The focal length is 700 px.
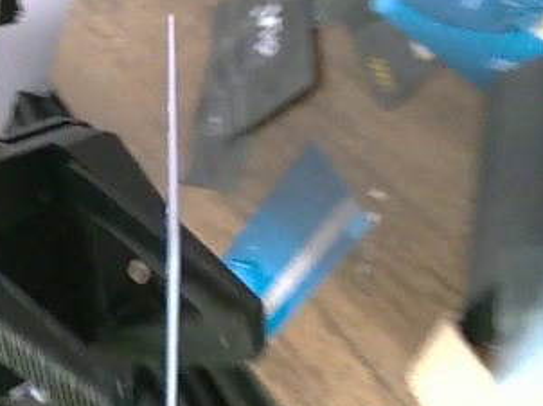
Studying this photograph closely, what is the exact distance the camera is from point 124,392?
0.124 m

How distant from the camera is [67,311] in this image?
20.2 centimetres

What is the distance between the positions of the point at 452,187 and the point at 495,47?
4.6 cm

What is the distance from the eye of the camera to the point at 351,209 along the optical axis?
0.271 metres

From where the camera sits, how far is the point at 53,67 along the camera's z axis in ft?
1.922

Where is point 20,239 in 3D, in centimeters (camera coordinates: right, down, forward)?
(-7.1, 1.0, 19.0)

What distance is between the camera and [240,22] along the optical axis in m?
0.354

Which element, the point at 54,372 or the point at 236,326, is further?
the point at 236,326

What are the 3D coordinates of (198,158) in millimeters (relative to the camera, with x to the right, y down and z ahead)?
(-38, -23, 363)

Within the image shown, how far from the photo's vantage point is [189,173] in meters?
0.368

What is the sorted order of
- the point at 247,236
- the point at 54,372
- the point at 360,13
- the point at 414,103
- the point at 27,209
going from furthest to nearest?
the point at 247,236, the point at 360,13, the point at 414,103, the point at 27,209, the point at 54,372

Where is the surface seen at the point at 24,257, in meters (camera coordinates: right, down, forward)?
(-0.070, 0.016, 0.192)

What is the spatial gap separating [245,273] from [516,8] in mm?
150

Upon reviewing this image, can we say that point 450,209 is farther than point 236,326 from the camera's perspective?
Yes

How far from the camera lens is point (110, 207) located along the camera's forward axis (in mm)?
176

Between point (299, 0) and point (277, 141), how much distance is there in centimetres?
6.3

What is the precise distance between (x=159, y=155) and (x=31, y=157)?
21.4 centimetres

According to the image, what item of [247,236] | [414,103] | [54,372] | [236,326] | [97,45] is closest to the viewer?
[54,372]

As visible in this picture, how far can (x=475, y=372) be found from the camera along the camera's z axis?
0.653 feet

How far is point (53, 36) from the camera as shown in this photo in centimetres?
64.6

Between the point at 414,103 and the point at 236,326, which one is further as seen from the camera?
the point at 414,103

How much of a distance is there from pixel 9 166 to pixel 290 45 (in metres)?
0.167

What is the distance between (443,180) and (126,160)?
0.356 feet
